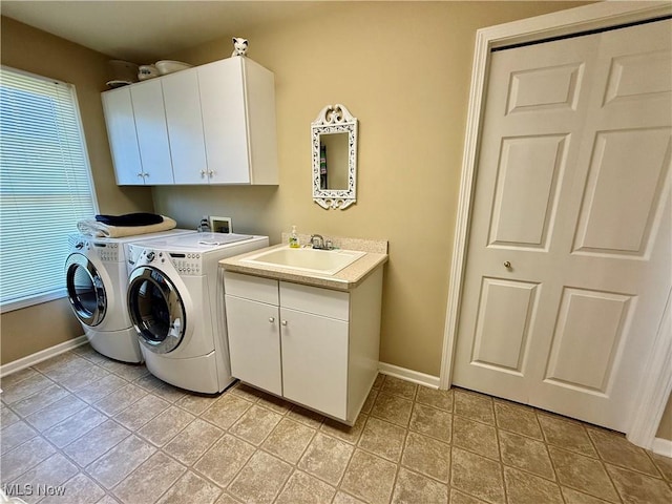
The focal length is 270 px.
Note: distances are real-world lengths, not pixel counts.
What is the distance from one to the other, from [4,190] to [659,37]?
3750mm

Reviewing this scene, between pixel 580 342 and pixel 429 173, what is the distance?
1.24 metres

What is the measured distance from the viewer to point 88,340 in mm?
2240

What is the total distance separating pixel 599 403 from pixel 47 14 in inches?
160

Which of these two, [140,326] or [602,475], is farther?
[140,326]

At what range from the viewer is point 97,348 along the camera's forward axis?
6.95 feet

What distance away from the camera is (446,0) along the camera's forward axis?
53.8 inches

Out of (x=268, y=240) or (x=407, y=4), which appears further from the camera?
(x=268, y=240)

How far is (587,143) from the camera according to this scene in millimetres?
1284

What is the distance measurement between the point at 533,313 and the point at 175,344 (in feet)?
6.87

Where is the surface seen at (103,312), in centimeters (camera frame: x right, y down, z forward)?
(-165, 43, 190)

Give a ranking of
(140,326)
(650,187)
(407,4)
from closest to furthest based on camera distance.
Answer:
(650,187) < (407,4) < (140,326)

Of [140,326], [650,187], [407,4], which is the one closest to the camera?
[650,187]

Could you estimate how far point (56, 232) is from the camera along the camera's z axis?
2115 millimetres

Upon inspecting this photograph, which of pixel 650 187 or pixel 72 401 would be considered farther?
pixel 72 401

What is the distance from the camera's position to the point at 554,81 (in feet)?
4.24

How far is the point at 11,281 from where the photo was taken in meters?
1.92

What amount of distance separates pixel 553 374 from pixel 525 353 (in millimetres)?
176

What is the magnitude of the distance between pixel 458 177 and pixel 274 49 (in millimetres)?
1496

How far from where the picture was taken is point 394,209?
169 cm

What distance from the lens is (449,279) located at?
5.34ft

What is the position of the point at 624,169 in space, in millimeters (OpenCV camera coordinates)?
(1343, -384, 1249)

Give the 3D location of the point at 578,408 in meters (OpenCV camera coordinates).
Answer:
(1.38, 0.90, 1.53)
